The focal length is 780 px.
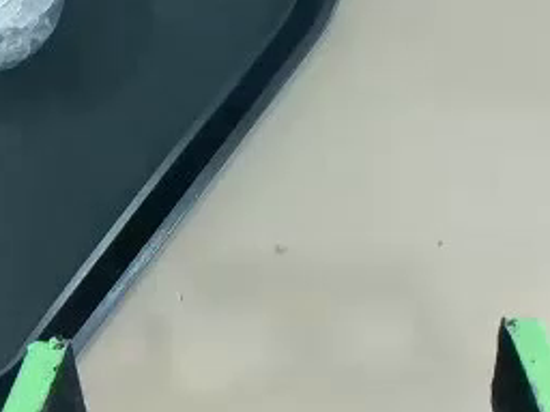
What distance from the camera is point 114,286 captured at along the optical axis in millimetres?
264

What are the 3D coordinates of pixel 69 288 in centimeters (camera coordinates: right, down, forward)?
(-7.0, 2.9, 26.3)

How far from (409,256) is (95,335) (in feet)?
0.368

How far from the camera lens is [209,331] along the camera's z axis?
0.267 meters

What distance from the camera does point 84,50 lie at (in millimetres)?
267

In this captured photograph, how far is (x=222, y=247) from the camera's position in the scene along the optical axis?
0.881 ft

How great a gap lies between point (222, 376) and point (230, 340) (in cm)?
1.3

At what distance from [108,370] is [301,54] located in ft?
0.421

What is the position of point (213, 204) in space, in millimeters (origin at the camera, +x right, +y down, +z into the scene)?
(-21, 0, 268)

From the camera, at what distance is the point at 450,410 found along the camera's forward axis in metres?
0.272

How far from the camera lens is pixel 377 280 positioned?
0.893 ft

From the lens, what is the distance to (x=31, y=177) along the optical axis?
26.4 cm

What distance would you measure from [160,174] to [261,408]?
89 millimetres

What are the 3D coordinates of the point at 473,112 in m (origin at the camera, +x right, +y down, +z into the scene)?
(0.072, -0.033, 0.276)

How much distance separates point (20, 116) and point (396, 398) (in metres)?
0.166

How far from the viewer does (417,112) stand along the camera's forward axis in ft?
0.902

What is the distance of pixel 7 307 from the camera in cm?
26.2

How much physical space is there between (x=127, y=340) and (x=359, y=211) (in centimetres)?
9.2
